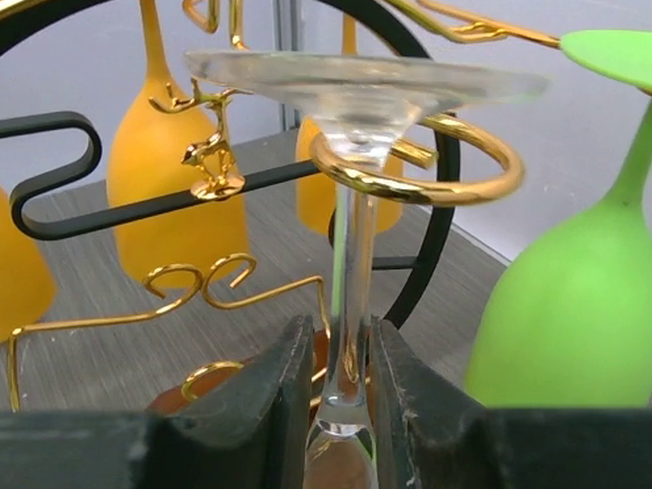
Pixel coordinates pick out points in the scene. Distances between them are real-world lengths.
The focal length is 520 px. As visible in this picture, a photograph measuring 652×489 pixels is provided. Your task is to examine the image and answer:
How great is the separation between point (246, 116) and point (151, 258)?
1.656ft

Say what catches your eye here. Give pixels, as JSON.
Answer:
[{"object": "wine glass rack", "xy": [397, 167]}, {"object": "clear wine glass", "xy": [358, 117]}]

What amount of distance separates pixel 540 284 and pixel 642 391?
6.1 centimetres

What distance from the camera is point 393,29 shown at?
0.21m

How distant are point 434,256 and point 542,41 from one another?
132mm

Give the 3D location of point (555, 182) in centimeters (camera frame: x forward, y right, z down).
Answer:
(45.5, 20.5, -5.6)

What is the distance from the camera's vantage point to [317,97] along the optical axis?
0.355 feet

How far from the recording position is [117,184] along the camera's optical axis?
288 millimetres

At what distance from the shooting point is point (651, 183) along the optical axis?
15.07 inches

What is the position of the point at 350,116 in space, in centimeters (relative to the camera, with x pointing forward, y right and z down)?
(10.8, 0.5, -2.6)

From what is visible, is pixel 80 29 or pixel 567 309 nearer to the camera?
pixel 567 309

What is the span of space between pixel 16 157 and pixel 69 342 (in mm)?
320

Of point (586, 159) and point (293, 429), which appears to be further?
point (586, 159)

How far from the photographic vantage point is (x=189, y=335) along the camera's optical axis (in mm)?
427

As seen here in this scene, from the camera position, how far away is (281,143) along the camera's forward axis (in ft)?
2.36

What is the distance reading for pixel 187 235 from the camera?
30.0 cm

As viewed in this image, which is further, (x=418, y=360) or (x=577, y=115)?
(x=577, y=115)

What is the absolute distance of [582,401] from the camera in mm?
201
